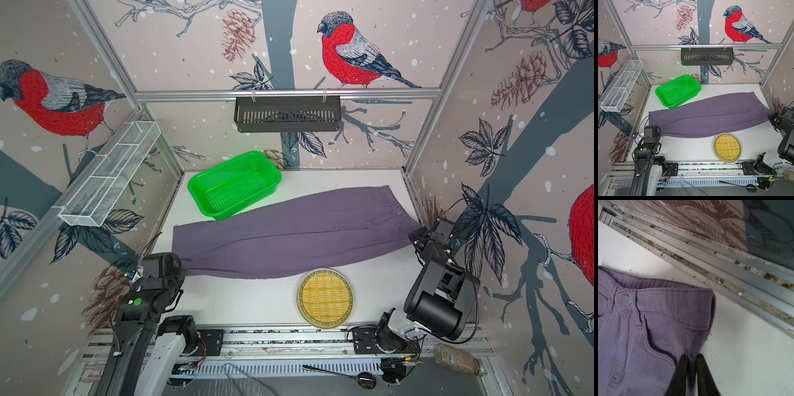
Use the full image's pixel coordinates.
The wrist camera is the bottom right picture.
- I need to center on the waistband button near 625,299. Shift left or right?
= left
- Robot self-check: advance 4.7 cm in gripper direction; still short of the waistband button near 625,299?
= yes
